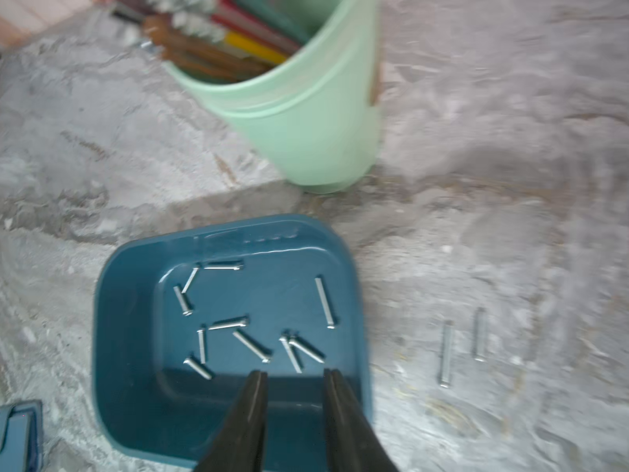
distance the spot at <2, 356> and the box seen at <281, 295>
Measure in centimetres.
46.0 centimetres

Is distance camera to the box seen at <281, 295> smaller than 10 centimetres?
no

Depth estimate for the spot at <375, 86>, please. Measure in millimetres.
162 millimetres

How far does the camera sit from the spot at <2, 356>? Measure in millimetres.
364 millimetres

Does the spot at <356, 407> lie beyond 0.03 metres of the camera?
yes

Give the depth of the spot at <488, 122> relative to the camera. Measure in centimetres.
22.5 centimetres

